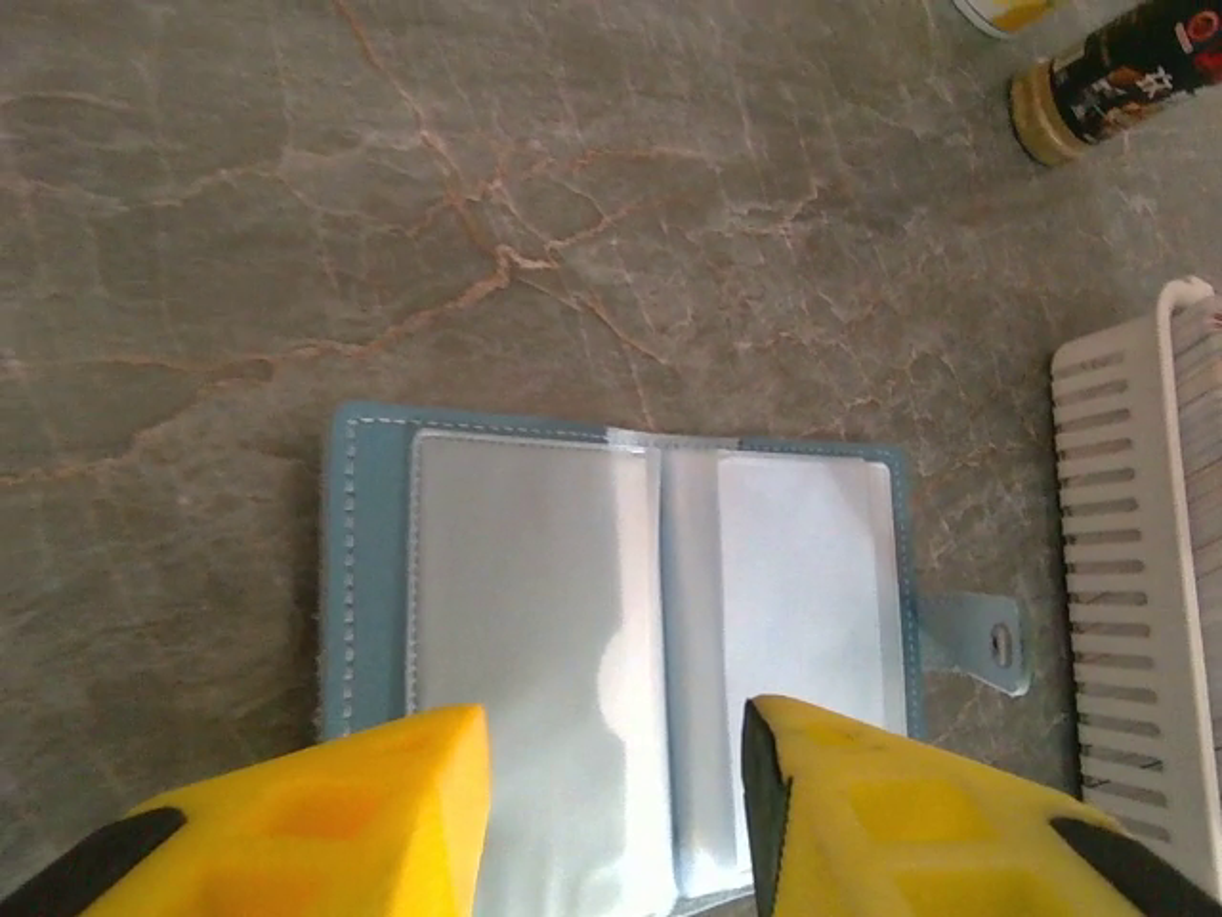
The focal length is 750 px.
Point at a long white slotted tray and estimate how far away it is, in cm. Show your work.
Location: (1135, 616)
Edge pixels: (1067, 589), (1195, 587)
Span in pixels = sqrt((1195 - 1067)^2 + (589 - 587)^2) = 128 px
Actual span ≈ 3.9 cm
Distance from the camera = focal length * actual span / span in pixels = 750 * 3.9 / 128 = 22.9 cm
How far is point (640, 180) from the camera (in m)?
0.184
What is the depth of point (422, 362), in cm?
14.9
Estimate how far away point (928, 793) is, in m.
0.069
